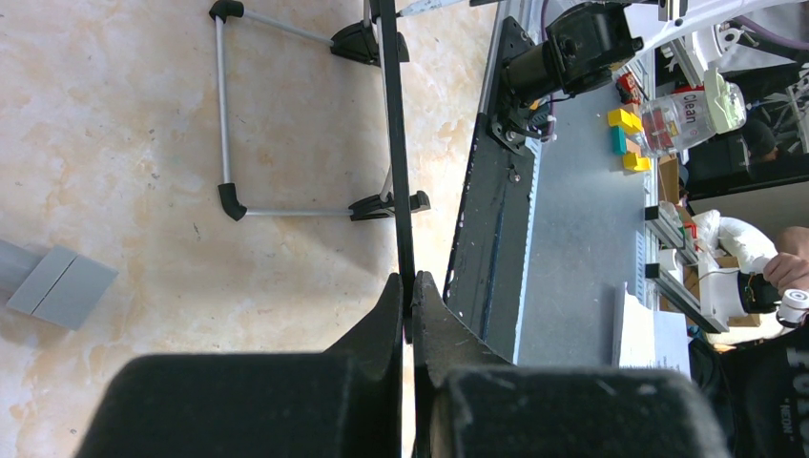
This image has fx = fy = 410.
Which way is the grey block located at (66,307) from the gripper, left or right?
left
